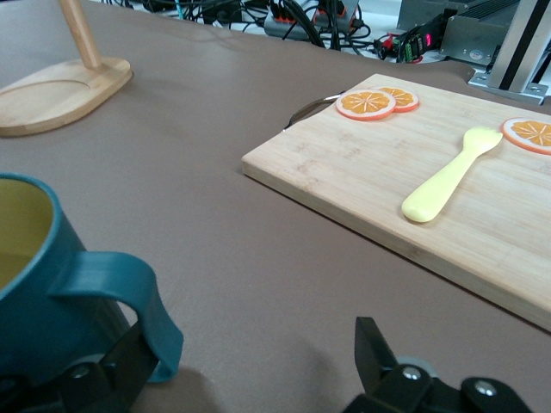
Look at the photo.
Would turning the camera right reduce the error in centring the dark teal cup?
No

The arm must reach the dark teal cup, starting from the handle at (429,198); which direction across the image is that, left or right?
Left

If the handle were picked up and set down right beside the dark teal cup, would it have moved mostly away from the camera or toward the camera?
Toward the camera

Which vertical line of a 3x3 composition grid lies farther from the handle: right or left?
Left

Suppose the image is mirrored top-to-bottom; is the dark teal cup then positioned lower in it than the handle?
No

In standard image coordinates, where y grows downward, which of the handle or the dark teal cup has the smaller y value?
The handle

